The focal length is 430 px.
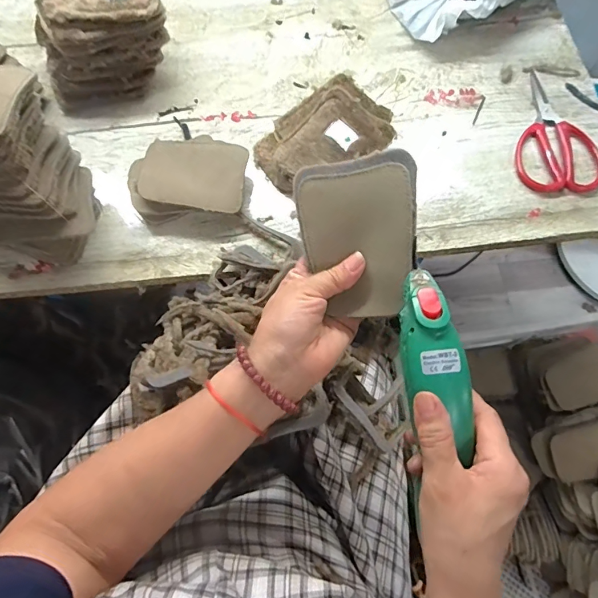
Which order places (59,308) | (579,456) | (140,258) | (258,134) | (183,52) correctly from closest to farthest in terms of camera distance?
(140,258) < (258,134) < (183,52) < (579,456) < (59,308)

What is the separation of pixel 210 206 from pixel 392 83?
1.007 feet

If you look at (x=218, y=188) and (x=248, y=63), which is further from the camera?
(x=248, y=63)

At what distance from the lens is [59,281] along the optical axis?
470 millimetres

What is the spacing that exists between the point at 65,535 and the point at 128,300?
0.670 metres

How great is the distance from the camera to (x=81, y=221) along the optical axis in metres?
0.441

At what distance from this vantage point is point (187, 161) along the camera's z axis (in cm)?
47.8

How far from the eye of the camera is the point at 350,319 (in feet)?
1.194

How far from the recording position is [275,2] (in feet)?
2.051

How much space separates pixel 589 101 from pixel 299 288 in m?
0.509

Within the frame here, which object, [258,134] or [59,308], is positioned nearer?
[258,134]

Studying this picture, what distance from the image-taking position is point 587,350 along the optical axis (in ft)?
2.503

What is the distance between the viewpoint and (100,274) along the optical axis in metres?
0.472

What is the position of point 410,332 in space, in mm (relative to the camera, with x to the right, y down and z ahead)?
(77, 23, 296)

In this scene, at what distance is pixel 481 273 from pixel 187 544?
93.5 cm

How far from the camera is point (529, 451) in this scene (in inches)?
31.50

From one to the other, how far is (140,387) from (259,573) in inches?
8.09

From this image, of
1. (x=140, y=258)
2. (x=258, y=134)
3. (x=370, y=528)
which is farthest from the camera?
(x=258, y=134)

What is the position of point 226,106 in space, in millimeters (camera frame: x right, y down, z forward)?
(-94, -249, 556)

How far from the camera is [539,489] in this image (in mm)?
795

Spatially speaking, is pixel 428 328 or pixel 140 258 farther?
pixel 140 258

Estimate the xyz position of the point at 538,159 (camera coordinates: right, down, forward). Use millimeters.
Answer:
(291, -169, 519)

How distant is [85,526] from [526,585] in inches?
34.79
